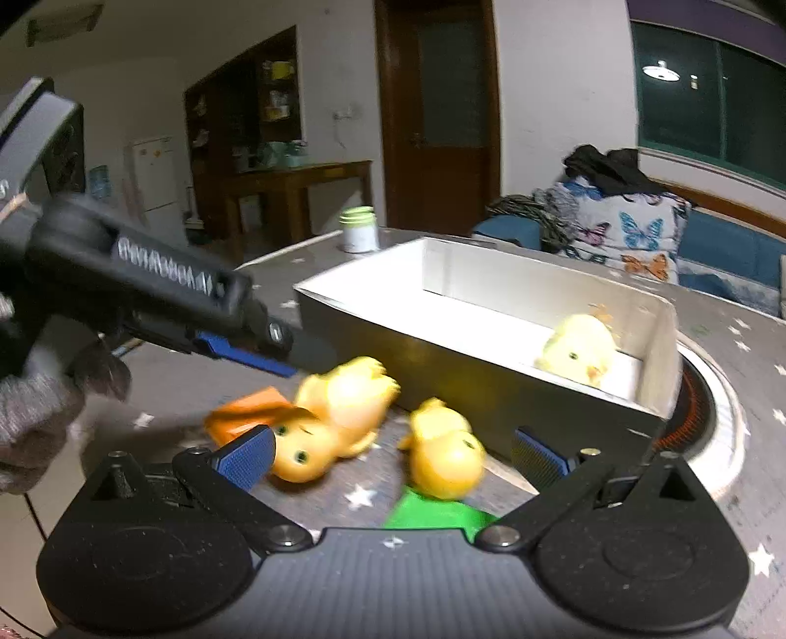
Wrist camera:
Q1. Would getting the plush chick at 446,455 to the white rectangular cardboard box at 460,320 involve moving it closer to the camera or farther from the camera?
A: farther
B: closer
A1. A

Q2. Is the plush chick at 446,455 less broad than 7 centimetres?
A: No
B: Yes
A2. B

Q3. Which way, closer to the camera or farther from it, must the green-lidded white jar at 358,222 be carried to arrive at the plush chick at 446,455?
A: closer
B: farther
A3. A

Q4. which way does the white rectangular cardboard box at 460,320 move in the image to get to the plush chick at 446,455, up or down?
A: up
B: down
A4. B

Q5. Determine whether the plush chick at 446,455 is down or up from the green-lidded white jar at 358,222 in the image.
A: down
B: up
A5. A

